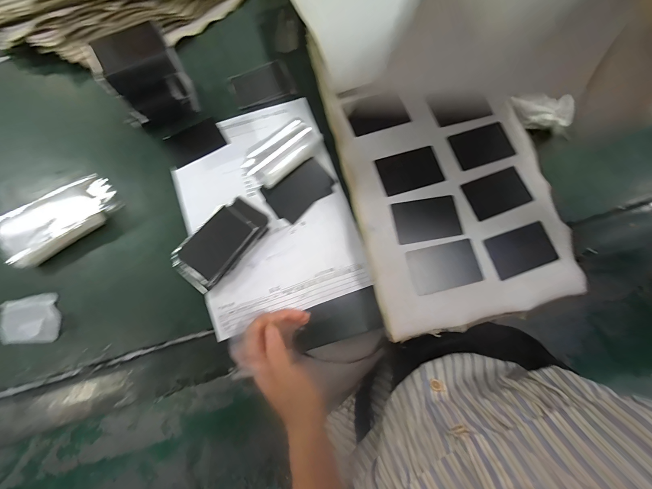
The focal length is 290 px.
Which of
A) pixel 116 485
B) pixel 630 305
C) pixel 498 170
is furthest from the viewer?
pixel 630 305

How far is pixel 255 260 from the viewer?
371 mm

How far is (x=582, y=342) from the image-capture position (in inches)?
43.42

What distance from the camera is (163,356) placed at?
1.161 feet

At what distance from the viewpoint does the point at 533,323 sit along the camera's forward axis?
3.683 ft

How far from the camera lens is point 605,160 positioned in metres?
0.416

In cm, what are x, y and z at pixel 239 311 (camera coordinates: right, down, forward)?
(-10.6, 8.2, 35.1)

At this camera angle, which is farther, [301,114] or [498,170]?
[301,114]

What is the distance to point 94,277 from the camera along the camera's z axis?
0.362 metres

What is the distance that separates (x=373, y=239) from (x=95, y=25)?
0.499 m

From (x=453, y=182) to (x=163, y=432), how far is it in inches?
46.81

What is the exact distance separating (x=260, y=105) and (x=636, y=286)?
156.3 cm

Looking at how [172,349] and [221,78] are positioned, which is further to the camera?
[221,78]

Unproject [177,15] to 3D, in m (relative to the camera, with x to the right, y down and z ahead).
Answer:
(-0.226, -0.348, 0.438)

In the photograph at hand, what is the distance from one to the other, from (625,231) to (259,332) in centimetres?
54.7

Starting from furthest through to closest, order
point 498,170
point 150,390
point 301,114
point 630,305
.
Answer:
point 630,305
point 301,114
point 498,170
point 150,390

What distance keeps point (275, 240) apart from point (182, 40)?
35.7cm

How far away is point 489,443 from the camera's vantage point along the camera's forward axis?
0.238 m

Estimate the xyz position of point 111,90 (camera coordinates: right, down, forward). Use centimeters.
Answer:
(-26.0, -18.7, 34.9)

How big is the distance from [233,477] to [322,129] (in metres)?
1.143

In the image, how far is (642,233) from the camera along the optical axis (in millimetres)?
420

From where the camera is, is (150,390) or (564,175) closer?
(150,390)

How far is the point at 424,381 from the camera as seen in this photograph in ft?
1.115
